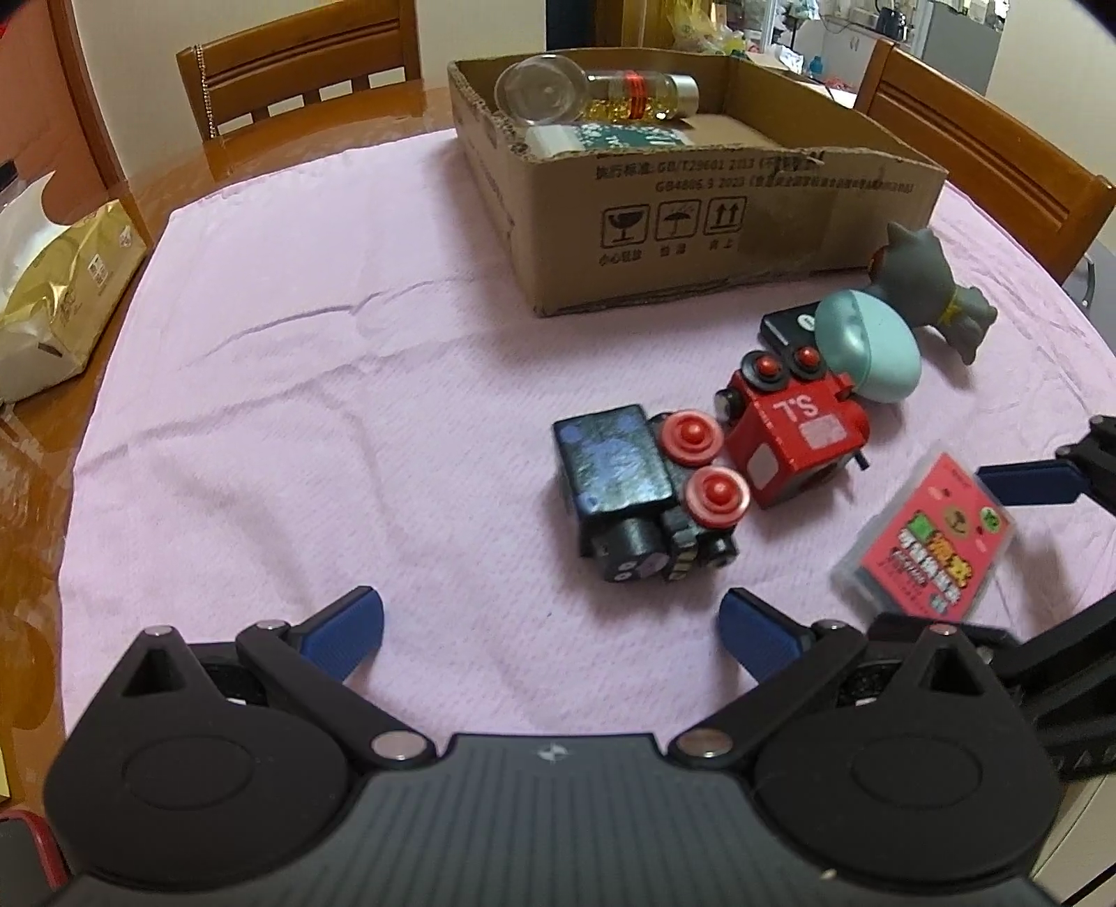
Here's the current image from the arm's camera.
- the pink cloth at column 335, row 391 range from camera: 19.8 cm
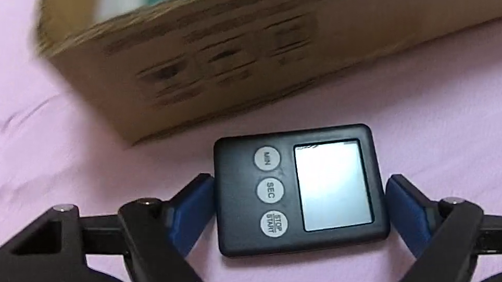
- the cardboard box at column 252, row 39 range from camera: 14.2 cm
